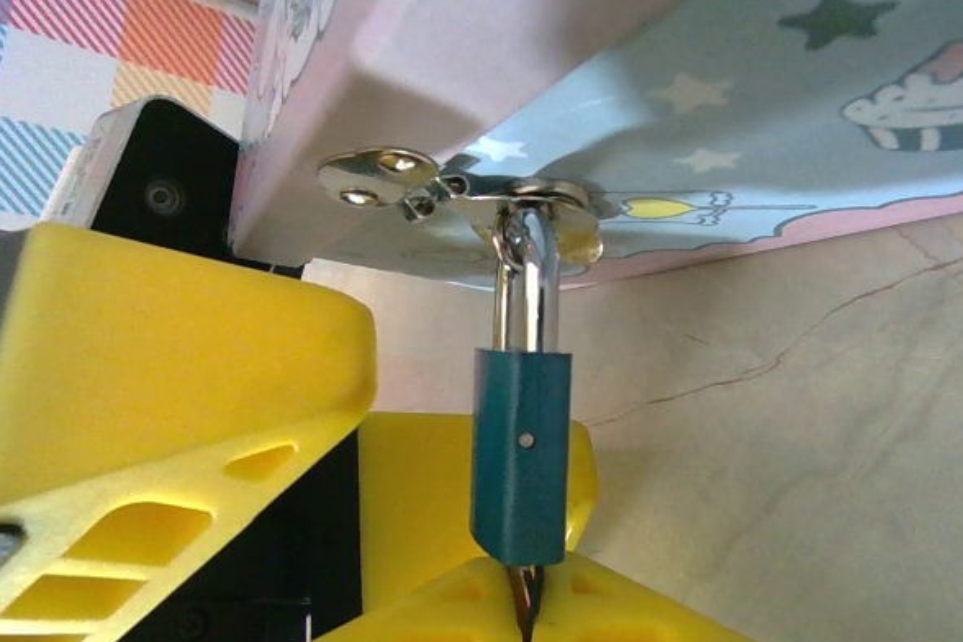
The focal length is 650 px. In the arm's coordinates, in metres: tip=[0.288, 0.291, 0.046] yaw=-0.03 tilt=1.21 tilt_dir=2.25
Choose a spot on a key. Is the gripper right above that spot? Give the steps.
Key: pixel (523, 590)
Spot straight below the gripper: (525, 592)
Gap right in the picture ~ 0.014 m
Gap up in the picture ~ 0.000 m
Picture right, in the arm's axes = (cos(yaw), sin(yaw)) = (cos(-0.03), sin(-0.03)) = (1.000, -0.030)
Picture up, in the arm's axes = (-sin(yaw), cos(yaw)) = (0.030, 1.000)
Move = gap right * picture right + gap up * picture up = 0.014 * (1.000, -0.030) + 0.000 * (0.030, 1.000) = (0.014, 0.000) m
Target = tip + move = (0.288, 0.291) + (0.014, 0.000) = (0.302, 0.291) m
Distance to move = sqrt(0.014**2 + 0.000**2) = 0.014 m
Lined up (within 0.02 m)? 0.014 < 0.02, so yes
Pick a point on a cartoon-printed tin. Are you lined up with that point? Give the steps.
Cartoon-printed tin: pixel (785, 102)
Spot straight below the gripper: (525, 592)
Gap right in the picture ~ 0.057 m
Gap up in the picture ~ 0.042 m
Picture right, in the arm's axes = (cos(yaw), sin(yaw)) = (cos(-0.03), sin(-0.03)) = (1.000, -0.030)
Picture up, in the arm's axes = (-sin(yaw), cos(yaw)) = (0.030, 1.000)
Move = gap right * picture right + gap up * picture up = 0.057 * (1.000, -0.030) + 0.042 * (0.030, 1.000) = (0.058, 0.040) m
Target = tip + move = (0.288, 0.291) + (0.058, 0.040) = (0.346, 0.331) m
Distance to move = sqrt(0.058**2 + 0.040**2) = 0.070 m
Lined up (within 0.02 m)? 0.070 >= 0.02, so no
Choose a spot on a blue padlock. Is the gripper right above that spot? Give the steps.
Blue padlock: pixel (523, 454)
Spot straight below the gripper: (525, 592)
Gap right in the picture ~ 0.021 m
Gap up in the picture ~ 0.017 m
Picture right, in the arm's axes = (cos(yaw), sin(yaw)) = (cos(-0.03), sin(-0.03)) = (1.000, -0.030)
Picture up, in the arm's axes = (-sin(yaw), cos(yaw)) = (0.030, 1.000)
Move = gap right * picture right + gap up * picture up = 0.021 * (1.000, -0.030) + 0.017 * (0.030, 1.000) = (0.022, 0.016) m
Target = tip + move = (0.288, 0.291) + (0.022, 0.016) = (0.310, 0.307) m
Distance to move = sqrt(0.022**2 + 0.016**2) = 0.027 m
Lined up (within 0.02 m)? 0.027 >= 0.02, so no
